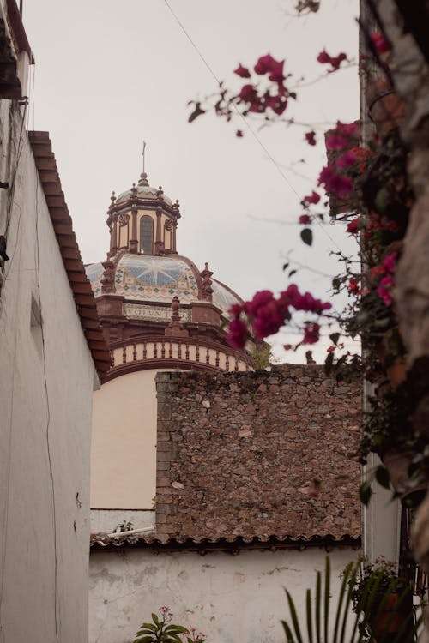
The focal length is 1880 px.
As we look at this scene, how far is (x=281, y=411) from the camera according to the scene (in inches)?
1147

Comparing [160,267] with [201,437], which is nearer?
[201,437]

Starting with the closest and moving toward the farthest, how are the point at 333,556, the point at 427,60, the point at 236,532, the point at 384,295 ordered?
the point at 427,60 < the point at 384,295 < the point at 333,556 < the point at 236,532

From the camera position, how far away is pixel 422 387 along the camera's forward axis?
17.3 feet

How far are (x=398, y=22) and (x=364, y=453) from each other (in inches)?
123

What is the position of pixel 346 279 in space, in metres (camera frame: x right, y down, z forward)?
(0.68, -0.21, 9.68)

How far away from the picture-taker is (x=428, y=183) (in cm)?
497

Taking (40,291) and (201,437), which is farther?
(201,437)

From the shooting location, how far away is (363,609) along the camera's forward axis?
32.9 feet

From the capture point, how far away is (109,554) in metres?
24.2

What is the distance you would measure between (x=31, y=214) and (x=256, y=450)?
39.7 ft

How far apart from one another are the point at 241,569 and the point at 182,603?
0.86 meters

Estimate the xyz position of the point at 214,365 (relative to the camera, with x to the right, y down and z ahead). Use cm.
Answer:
(-1, 118, 5009)

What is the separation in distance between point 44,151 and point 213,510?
451 inches

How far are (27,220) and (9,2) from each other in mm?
2161

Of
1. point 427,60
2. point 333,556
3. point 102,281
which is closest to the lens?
point 427,60

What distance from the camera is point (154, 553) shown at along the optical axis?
23844mm

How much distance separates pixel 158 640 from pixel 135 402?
2501 centimetres

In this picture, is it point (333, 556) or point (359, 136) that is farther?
point (333, 556)

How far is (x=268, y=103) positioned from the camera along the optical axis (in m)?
8.26

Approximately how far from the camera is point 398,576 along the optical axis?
1478 cm

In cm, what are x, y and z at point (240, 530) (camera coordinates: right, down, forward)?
(39, 313, 2814)

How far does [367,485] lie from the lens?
21.7 feet
